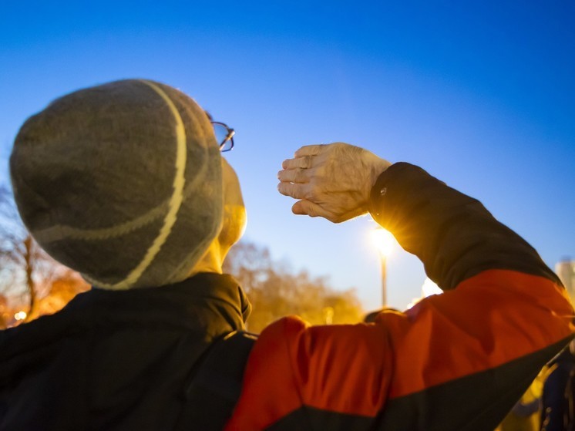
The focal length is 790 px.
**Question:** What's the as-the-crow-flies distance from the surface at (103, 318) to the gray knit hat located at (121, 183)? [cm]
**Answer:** 16.0 centimetres

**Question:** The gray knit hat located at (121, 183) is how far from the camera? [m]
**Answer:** 0.878 metres

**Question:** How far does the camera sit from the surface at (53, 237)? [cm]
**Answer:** 90.8 centimetres

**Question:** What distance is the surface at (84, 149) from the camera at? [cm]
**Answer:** 87.5 centimetres

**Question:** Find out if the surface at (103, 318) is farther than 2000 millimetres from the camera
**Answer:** No

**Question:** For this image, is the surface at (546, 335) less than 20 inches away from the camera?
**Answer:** No

